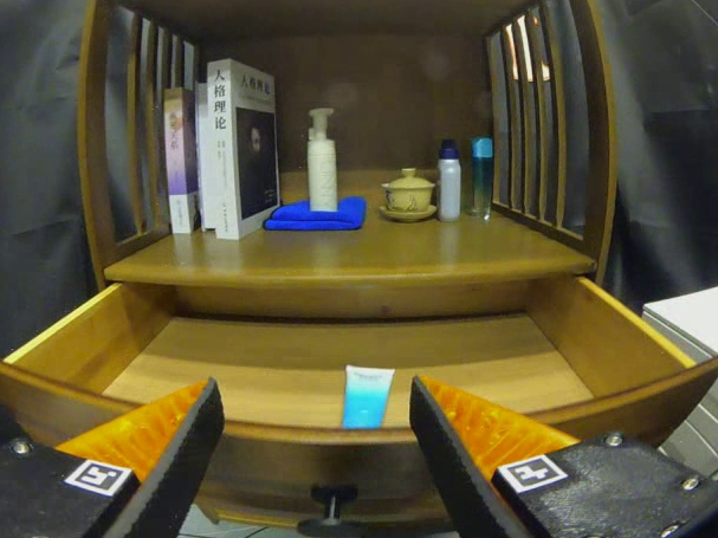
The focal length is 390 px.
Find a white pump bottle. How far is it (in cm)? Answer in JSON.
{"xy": [319, 148], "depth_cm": 56.7}
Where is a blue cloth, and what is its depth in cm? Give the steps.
Pixel: (293, 215)
Edges: (272, 213), (363, 213)
Apparent size = 363 - 272 = 91 px
Physical size ~ 13.0 cm
Depth = focal length * physical size / apparent size = 390 * 13.0 / 91 = 55.7 cm
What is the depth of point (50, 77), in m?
0.829
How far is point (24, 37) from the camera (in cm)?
73.2
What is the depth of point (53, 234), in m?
0.854
